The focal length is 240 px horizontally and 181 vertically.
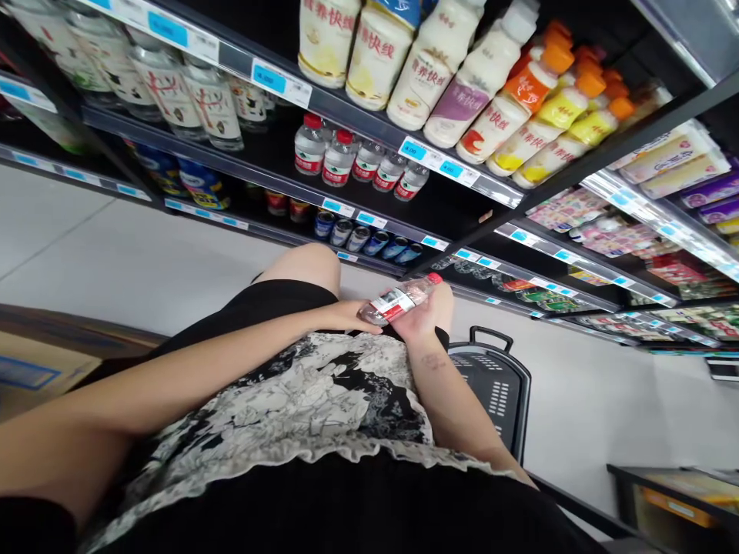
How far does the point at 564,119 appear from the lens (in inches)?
11.82

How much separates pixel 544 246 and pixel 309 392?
666mm

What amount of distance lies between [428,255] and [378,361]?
60.5 centimetres

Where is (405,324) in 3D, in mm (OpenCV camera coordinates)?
(71, 119, 459)

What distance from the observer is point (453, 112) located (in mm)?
348

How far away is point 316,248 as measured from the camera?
1.885 ft

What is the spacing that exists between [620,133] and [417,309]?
0.496 meters

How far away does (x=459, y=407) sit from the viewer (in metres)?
0.335

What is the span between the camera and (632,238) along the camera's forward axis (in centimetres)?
51.4

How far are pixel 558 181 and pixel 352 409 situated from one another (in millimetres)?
563

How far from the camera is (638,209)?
369mm

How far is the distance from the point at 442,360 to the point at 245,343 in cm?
27.5

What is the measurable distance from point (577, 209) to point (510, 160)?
0.268 meters

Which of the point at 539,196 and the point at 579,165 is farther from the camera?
the point at 539,196

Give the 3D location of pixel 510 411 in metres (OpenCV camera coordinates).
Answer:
(0.439, 0.559, 0.693)

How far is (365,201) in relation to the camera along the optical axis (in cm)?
113.1

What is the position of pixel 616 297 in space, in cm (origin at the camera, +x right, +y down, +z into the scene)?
(110.8, 12.6, 88.7)

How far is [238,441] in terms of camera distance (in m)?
0.239

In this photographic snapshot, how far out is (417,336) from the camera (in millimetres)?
427
